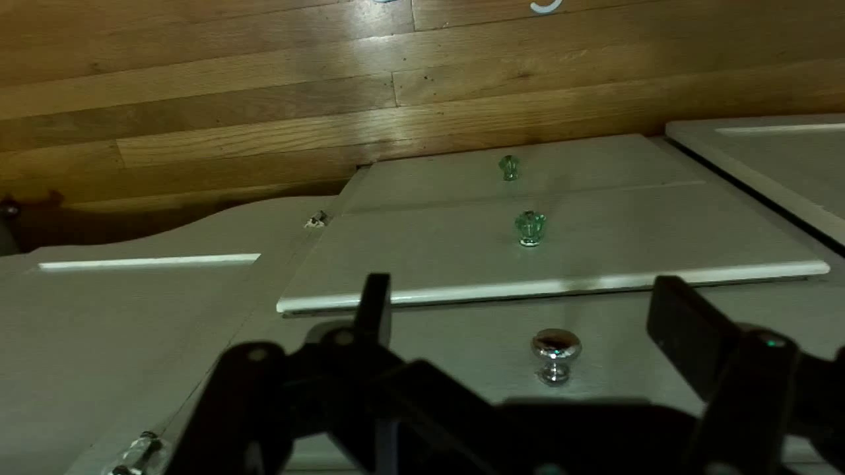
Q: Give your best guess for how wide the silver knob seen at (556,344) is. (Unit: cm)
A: Looks like 2.5 centimeters.
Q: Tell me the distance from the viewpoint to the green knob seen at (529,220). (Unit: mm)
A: 458 millimeters, roughly.
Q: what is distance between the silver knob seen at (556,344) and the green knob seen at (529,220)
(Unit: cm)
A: Approximately 18.1 centimeters.
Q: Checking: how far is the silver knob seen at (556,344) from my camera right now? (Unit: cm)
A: Depth: 29.8 centimeters.
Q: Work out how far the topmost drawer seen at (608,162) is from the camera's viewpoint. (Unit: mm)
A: Depth: 673 millimeters.
